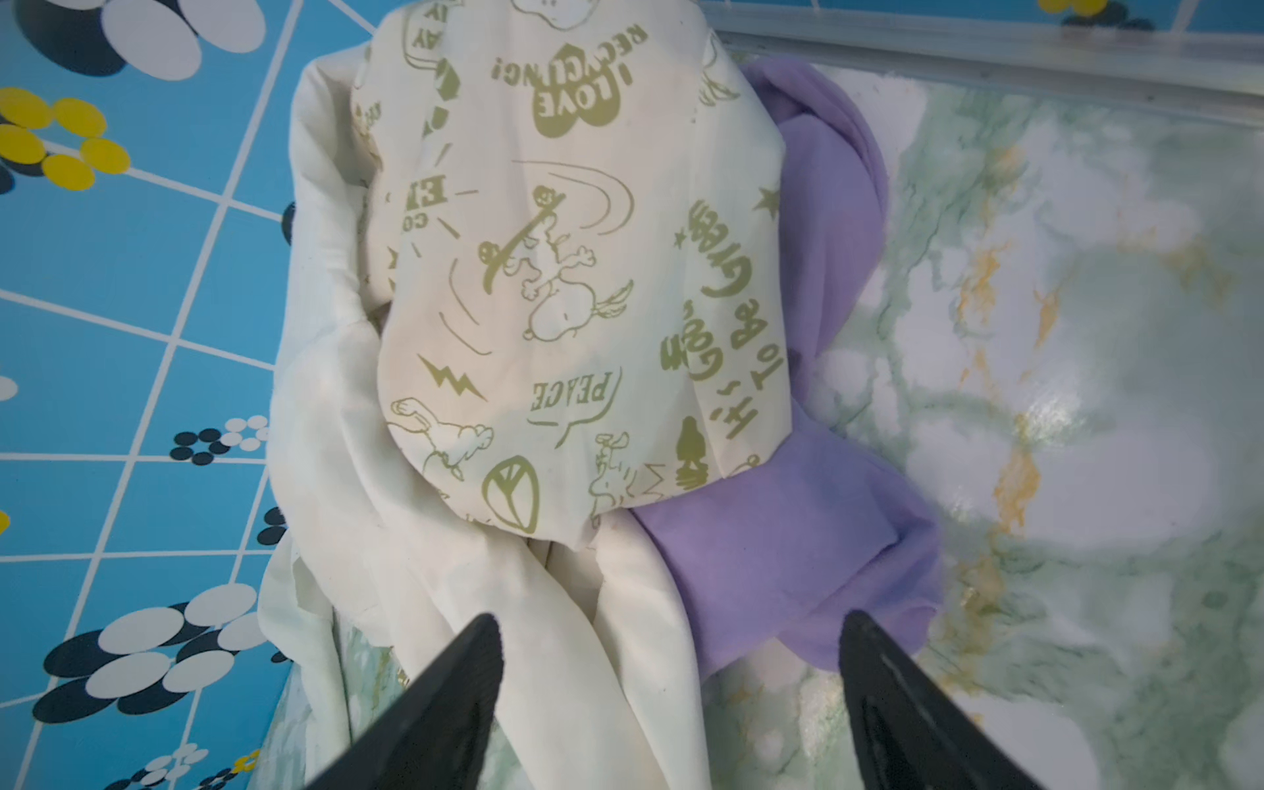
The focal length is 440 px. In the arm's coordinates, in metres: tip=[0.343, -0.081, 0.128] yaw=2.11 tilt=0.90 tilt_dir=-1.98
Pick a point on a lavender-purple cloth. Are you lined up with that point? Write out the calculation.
Lavender-purple cloth: pixel (787, 547)
Spot straight below the gripper: (786, 577)
Gap right in the picture ≈ 0.002 m
Gap up in the picture ≈ 0.011 m
Picture right, in the arm's axes = (cos(yaw), sin(yaw)) = (cos(2.11), sin(2.11)) = (-0.513, 0.858)
Picture up, in the arm's axes = (-sin(yaw), cos(yaw)) = (-0.858, -0.513)
Move = gap right × picture right + gap up × picture up = 0.002 × (-0.513, 0.858) + 0.011 × (-0.858, -0.513) = (-0.010, -0.004) m
Goal = tip + move = (0.343, -0.081) + (-0.010, -0.004) = (0.333, -0.085) m
Length of the move = √((-0.010)² + (-0.004)²) = 0.011 m
Lined up (within 0.02 m)? 0.011 < 0.02, so yes
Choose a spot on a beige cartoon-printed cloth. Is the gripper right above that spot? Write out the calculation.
Beige cartoon-printed cloth: pixel (568, 274)
Spot straight below the gripper: (786, 577)
Gap right in the picture ≈ -0.065 m
Gap up in the picture ≈ 0.109 m
Picture right, in the arm's axes = (cos(yaw), sin(yaw)) = (cos(2.11), sin(2.11)) = (-0.513, 0.858)
Picture up, in the arm's axes = (-sin(yaw), cos(yaw)) = (-0.858, -0.513)
Move = gap right × picture right + gap up × picture up = -0.065 × (-0.513, 0.858) + 0.109 × (-0.858, -0.513) = (-0.060, -0.112) m
Goal = tip + move = (0.343, -0.081) + (-0.060, -0.112) = (0.283, -0.193) m
Length of the move = √((-0.060)² + (-0.112)²) = 0.127 m
Lined up (within 0.02 m)? 0.127 ≥ 0.02, so no
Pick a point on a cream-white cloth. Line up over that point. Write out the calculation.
Cream-white cloth: pixel (479, 581)
Spot straight below the gripper: (786, 577)
Gap right in the picture ≈ -0.128 m
Gap up in the picture ≈ -0.008 m
Picture right, in the arm's axes = (cos(yaw), sin(yaw)) = (cos(2.11), sin(2.11)) = (-0.513, 0.858)
Picture up, in the arm's axes = (-sin(yaw), cos(yaw)) = (-0.858, -0.513)
Move = gap right × picture right + gap up × picture up = -0.128 × (-0.513, 0.858) + (-0.008) × (-0.858, -0.513) = (0.073, -0.106) m
Goal = tip + move = (0.343, -0.081) + (0.073, -0.106) = (0.416, -0.187) m
Length of the move = √(0.073² + (-0.106)²) = 0.129 m
Lined up before the move (within 0.02 m)? 0.129 ≥ 0.02, so no
